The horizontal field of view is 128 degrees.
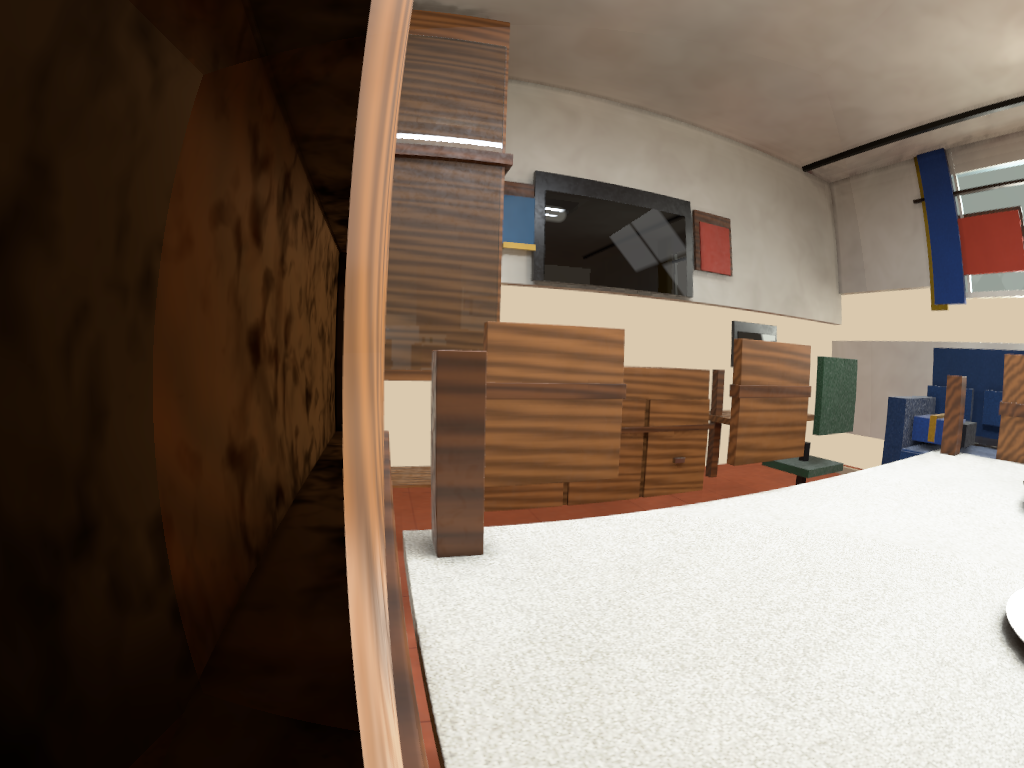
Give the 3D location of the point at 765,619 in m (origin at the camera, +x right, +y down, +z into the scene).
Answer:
(0.297, 0.276, 0.430)

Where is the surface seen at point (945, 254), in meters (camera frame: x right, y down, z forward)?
(3.772, -1.127, 2.589)

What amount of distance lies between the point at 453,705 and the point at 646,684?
17.5 centimetres

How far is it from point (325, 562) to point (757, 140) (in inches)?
178.24

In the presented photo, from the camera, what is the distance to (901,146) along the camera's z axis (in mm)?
2645

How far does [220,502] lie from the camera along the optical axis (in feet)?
0.372

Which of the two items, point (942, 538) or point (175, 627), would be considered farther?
point (942, 538)

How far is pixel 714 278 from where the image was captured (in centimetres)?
340.6

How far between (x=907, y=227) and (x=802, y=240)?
3.720ft

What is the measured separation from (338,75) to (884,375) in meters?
4.891

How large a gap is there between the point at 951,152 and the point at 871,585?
14.884 feet

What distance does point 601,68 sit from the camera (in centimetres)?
263.3

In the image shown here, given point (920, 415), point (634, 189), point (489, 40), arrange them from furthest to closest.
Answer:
point (634, 189) → point (920, 415) → point (489, 40)

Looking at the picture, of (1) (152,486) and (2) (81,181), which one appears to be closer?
(2) (81,181)

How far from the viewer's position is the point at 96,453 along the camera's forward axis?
0.053 metres

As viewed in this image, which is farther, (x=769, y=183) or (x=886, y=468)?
(x=769, y=183)

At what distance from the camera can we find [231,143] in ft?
0.342

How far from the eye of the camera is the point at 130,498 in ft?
0.208

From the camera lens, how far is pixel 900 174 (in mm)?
2938

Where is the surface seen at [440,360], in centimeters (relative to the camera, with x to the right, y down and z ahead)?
(-9.7, -3.2, 61.2)

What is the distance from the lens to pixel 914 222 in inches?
113.93

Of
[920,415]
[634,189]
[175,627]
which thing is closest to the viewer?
[175,627]

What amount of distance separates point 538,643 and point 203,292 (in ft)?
1.472
